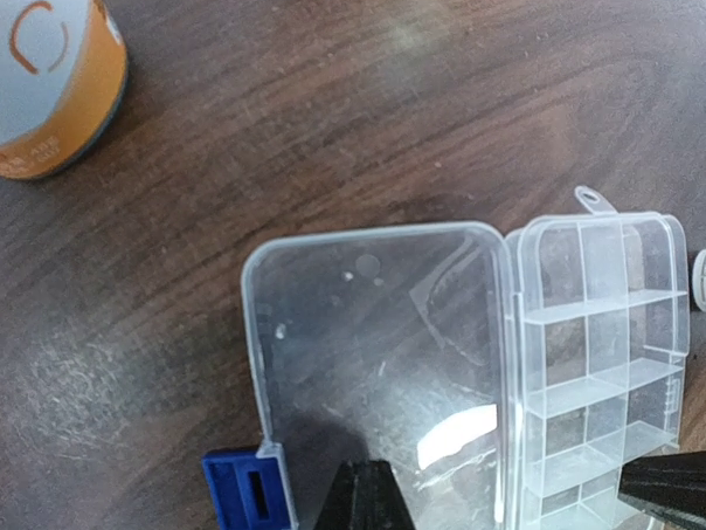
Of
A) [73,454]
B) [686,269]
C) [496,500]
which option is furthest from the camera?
[686,269]

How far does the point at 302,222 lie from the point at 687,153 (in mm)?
178

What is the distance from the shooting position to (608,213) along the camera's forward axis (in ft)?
0.378

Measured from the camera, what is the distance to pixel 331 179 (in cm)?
9.9

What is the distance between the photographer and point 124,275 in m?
0.087

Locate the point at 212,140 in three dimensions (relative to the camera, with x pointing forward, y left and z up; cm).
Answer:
(9.3, 3.6, 3.2)

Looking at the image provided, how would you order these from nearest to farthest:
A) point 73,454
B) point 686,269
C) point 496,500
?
1. point 73,454
2. point 496,500
3. point 686,269

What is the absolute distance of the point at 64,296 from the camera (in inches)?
3.28

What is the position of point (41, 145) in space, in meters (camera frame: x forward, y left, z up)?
(0.067, 0.070, 0.027)

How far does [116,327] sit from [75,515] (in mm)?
62

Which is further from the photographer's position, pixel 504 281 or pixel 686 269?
pixel 686 269

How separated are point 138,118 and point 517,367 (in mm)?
124

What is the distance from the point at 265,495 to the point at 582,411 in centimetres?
10.2

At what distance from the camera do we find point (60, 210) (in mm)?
84

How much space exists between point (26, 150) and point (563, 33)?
0.175 m

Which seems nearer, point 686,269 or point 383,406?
point 383,406

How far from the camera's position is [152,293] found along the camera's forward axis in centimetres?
8.9

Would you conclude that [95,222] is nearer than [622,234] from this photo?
Yes

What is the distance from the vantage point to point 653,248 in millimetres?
120

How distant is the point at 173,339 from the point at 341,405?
0.150 ft

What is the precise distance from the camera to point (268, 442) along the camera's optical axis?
0.092m

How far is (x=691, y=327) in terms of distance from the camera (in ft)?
0.422

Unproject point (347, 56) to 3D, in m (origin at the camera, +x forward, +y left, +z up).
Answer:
(0.101, 0.002, 0.059)
